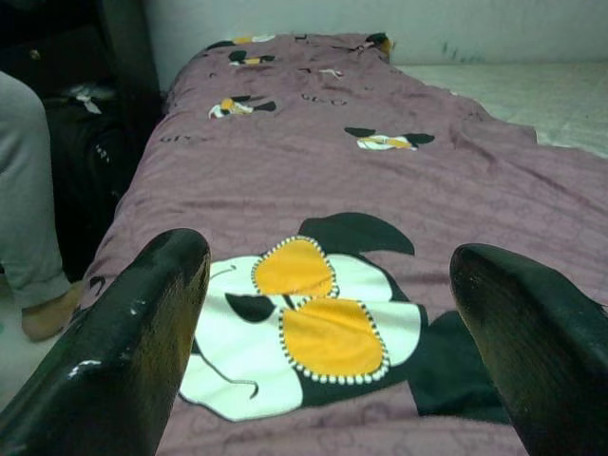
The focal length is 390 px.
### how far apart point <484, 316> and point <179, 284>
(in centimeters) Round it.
Somewhere around 7 cm.

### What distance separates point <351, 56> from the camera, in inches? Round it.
Approximately 47 in.

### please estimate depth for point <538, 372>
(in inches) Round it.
Looks like 3 in.

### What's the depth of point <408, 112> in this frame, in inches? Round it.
Approximately 29 in.

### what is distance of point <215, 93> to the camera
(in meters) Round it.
0.86 m from the camera.

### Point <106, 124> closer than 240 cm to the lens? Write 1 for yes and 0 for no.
1

